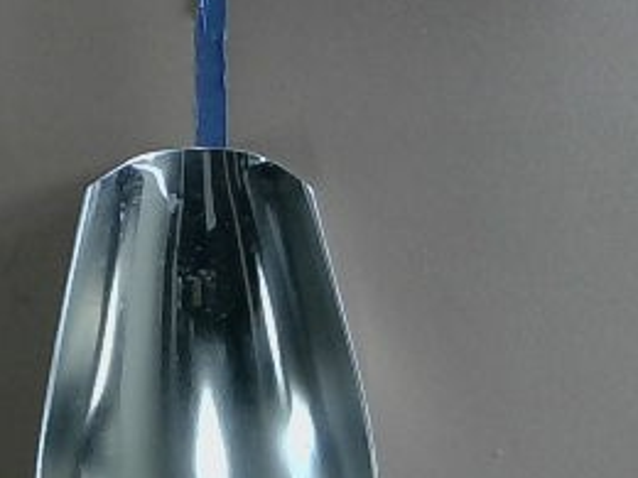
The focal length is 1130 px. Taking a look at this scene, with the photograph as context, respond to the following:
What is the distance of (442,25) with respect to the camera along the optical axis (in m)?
0.365

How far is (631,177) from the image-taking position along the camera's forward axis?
1.216 ft

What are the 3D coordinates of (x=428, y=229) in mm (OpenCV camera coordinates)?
(34, -3, 370)

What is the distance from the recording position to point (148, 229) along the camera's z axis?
1.161 ft

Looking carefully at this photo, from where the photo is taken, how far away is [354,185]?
14.50 inches

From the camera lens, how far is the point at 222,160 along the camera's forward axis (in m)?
0.359

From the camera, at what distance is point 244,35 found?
363 millimetres

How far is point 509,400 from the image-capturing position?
0.374 m

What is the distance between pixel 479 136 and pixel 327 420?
10.1cm

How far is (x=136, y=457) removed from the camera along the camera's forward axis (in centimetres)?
34.5

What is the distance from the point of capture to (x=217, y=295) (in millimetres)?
353

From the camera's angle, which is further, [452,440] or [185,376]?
[452,440]

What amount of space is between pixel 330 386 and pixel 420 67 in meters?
0.104

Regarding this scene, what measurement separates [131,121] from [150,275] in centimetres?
5.2

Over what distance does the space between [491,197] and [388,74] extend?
50mm

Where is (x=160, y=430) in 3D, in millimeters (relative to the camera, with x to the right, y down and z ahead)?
(-48, 58, 347)

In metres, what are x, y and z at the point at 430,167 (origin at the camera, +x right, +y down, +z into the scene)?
(0.035, -0.023, 0.368)

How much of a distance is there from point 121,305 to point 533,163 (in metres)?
0.137

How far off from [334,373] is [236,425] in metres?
0.033
